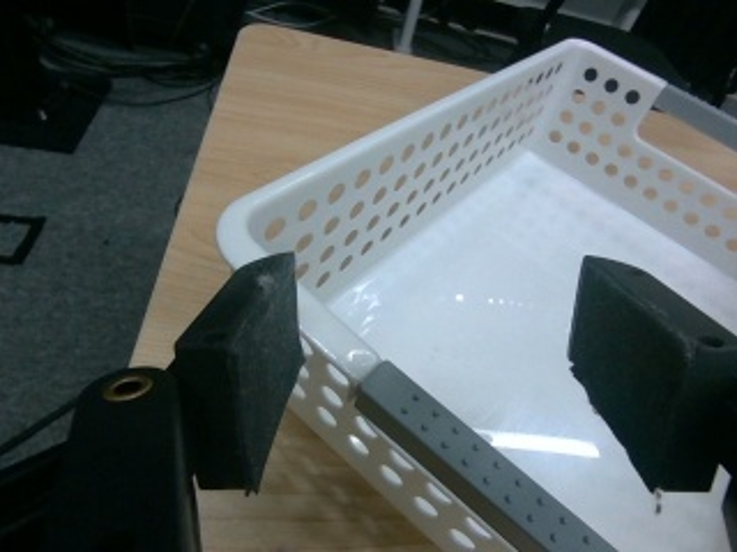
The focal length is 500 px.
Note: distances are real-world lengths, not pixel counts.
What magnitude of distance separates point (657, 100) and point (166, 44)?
4.994 ft

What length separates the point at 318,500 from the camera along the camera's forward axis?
18.1cm

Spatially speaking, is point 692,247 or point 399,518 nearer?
point 399,518

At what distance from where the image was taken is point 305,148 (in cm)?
31.8

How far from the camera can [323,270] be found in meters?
0.216

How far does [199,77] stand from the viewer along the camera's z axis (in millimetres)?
1438

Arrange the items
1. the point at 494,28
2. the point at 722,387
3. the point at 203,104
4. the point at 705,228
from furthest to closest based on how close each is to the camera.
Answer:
the point at 494,28 > the point at 203,104 > the point at 705,228 > the point at 722,387

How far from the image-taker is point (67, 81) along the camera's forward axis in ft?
4.140

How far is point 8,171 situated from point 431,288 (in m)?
1.124

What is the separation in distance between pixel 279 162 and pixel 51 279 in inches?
31.08

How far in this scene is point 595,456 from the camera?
214 mm

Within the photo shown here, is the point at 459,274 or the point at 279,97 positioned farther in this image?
the point at 279,97

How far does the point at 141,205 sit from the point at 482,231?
0.947 metres

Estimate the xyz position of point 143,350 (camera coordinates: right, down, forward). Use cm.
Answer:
(-9.0, 3.0, 20.6)

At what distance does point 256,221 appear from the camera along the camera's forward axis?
15.8 centimetres

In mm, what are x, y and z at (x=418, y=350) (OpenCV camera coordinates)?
(23, 35, 232)

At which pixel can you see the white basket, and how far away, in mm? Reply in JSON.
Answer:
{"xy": [457, 201], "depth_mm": 309}

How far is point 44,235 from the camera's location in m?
0.965
